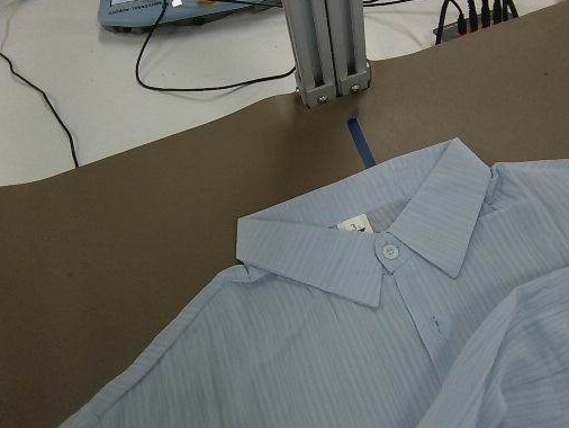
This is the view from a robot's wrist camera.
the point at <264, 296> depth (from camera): 412 millimetres.
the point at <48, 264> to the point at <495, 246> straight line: 378 millimetres.
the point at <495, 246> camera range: 399 millimetres.
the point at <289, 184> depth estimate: 462 millimetres.
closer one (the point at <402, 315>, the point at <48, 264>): The point at <402, 315>.
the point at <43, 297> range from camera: 449 millimetres.
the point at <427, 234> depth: 412 millimetres.
